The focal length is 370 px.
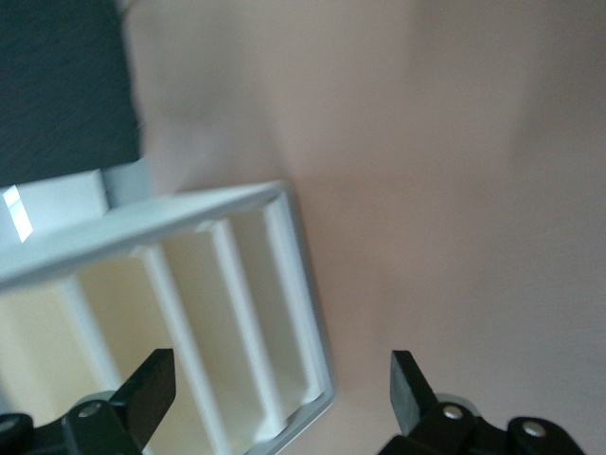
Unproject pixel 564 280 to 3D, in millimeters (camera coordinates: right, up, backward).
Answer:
(160, -30, -225)

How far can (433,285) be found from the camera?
30.1 centimetres

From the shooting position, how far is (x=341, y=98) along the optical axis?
0.311 m

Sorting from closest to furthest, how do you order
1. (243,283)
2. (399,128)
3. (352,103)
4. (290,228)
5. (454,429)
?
(454,429), (399,128), (352,103), (243,283), (290,228)

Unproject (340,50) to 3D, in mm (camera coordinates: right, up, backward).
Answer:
(28, 147, -296)

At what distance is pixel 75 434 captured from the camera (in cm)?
9.6

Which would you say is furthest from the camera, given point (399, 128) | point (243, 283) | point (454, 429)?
point (243, 283)

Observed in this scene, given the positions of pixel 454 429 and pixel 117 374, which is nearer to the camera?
pixel 454 429

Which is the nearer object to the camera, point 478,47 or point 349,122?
point 478,47

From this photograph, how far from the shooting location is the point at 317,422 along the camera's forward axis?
53.1 cm

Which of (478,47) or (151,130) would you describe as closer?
(478,47)

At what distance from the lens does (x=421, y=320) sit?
322mm

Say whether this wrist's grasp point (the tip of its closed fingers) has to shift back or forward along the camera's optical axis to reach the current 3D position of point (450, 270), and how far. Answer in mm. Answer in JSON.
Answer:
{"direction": "forward", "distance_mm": 120}

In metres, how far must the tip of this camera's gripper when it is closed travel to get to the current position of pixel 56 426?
0.086

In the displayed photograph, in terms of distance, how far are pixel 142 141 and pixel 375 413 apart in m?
0.615

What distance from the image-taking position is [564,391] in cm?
24.6

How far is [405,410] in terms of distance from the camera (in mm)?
126

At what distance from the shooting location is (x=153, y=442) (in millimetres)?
321

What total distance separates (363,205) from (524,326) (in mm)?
156

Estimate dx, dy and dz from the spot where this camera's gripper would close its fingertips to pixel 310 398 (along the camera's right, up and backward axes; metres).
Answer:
(0.015, -0.141, -0.282)

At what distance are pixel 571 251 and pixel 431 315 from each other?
12.3 centimetres

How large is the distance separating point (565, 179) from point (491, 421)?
0.207 m

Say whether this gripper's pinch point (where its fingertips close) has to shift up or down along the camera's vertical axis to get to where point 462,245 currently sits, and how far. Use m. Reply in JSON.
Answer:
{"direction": "up", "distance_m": 0.052}

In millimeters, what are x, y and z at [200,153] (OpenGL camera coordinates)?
(-155, 115, -538)

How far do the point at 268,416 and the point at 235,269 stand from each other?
172mm

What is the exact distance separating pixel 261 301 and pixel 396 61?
0.264 metres

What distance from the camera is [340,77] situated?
0.305 metres
